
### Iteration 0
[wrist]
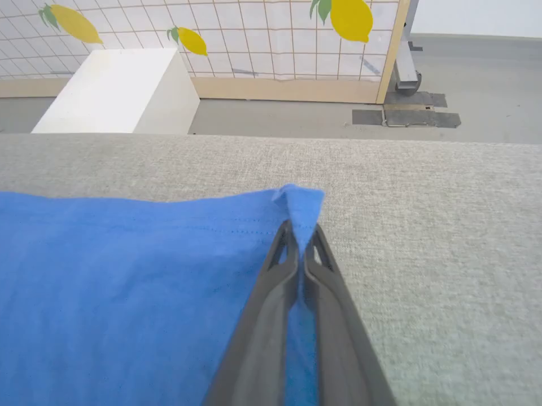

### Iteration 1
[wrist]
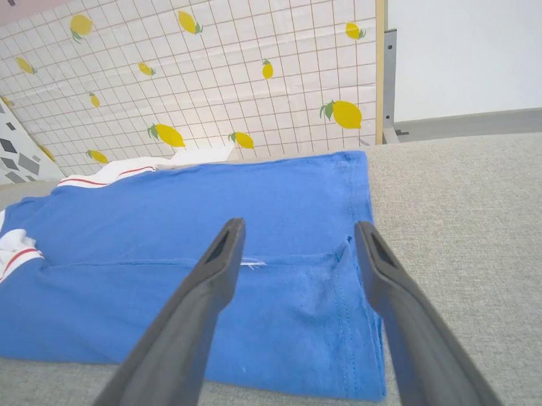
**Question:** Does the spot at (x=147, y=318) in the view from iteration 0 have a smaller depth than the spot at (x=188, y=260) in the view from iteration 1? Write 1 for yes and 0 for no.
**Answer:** 1

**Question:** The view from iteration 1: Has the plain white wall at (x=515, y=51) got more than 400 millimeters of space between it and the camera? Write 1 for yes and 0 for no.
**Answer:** 1

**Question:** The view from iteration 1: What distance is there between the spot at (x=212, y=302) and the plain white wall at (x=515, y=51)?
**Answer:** 1093 millimeters

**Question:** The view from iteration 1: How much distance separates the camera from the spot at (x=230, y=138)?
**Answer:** 932 millimeters

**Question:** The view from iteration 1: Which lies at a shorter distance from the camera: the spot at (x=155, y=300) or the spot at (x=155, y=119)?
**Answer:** the spot at (x=155, y=300)

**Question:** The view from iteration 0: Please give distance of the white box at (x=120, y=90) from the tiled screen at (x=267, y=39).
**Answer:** 322 millimeters

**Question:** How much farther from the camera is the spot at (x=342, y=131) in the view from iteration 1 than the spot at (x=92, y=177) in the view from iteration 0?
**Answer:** 650 millimeters

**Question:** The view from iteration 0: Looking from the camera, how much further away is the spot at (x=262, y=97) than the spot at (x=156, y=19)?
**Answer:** 135 millimeters

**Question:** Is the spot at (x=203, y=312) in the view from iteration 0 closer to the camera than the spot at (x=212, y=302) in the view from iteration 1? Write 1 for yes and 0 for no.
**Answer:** 0

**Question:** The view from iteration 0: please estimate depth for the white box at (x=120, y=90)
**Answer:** 581 millimeters

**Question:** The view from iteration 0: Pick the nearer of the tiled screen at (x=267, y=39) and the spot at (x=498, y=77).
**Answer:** the tiled screen at (x=267, y=39)

